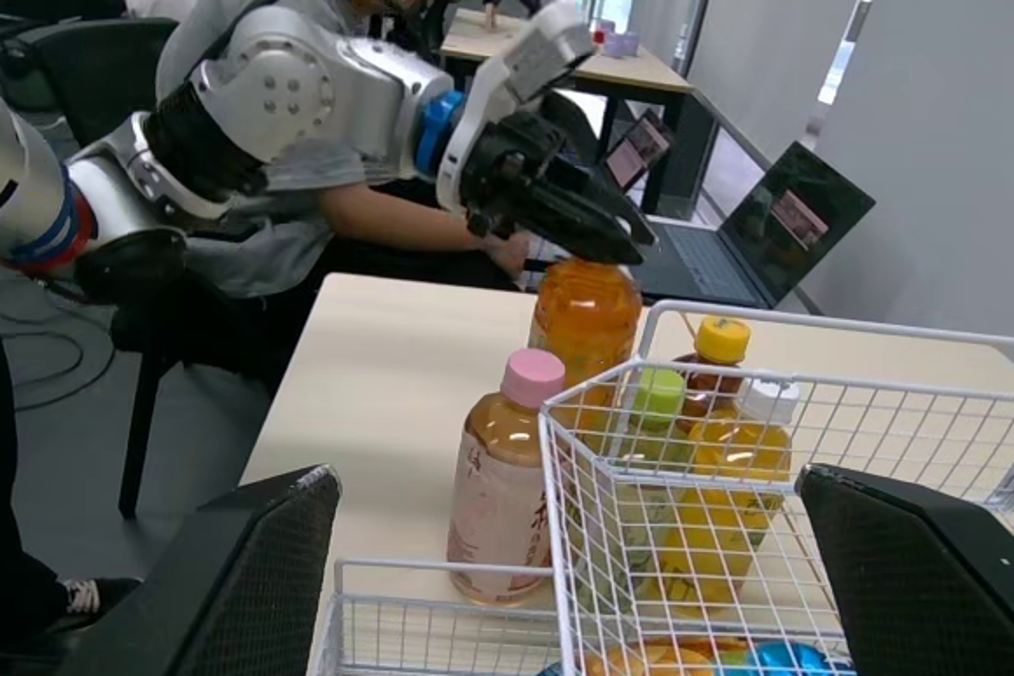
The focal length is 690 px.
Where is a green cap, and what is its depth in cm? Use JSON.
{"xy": [661, 393], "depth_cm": 32.6}
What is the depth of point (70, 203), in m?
0.345
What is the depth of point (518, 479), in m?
0.337
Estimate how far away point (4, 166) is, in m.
0.304
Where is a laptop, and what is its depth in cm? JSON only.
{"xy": [796, 213], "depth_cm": 106.9}
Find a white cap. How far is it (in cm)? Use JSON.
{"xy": [770, 402], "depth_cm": 34.0}
